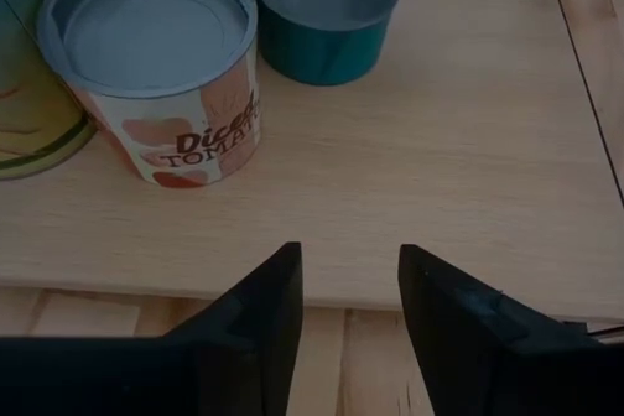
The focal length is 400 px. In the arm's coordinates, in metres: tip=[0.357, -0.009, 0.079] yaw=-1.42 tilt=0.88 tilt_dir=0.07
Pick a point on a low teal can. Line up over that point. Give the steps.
Low teal can: at (326, 21)
Where the gripper would land: (338, 310)
Offset right in the picture ~ -0.007 m
Offset up in the picture ~ 0.115 m
Picture right, in the arm's axes = (cos(yaw), sin(yaw)) = (cos(-1.42), sin(-1.42)) = (0.150, -0.989)
Picture up, in the arm's axes = (-sin(yaw), cos(yaw)) = (0.989, 0.150)
Move = offset right * picture right + offset up * picture up = -0.007 * (0.150, -0.989) + 0.115 * (0.989, 0.150) = (0.113, 0.024) m
Target = tip + move = (0.357, -0.009) + (0.113, 0.024) = (0.470, 0.015) m
Distance to move = sqrt(0.113**2 + 0.024**2) = 0.116 m
Lined up before moving (within 0.02 m)? 0.116 >= 0.02, so no
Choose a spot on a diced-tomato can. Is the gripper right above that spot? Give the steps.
Diced-tomato can: at (160, 69)
Where the gripper would land: (338, 310)
Offset right in the picture ~ -0.062 m
Offset up in the picture ~ 0.059 m
Picture right, in the arm's axes = (cos(yaw), sin(yaw)) = (cos(-1.42), sin(-1.42)) = (0.150, -0.989)
Picture up, in the arm's axes = (-sin(yaw), cos(yaw)) = (0.989, 0.150)
Move = offset right * picture right + offset up * picture up = -0.062 * (0.150, -0.989) + 0.059 * (0.989, 0.150) = (0.049, 0.070) m
Target = tip + move = (0.357, -0.009) + (0.049, 0.070) = (0.406, 0.061) m
Distance to move = sqrt(0.049**2 + 0.070**2) = 0.085 m
Lined up (within 0.02 m)? 0.085 >= 0.02, so no
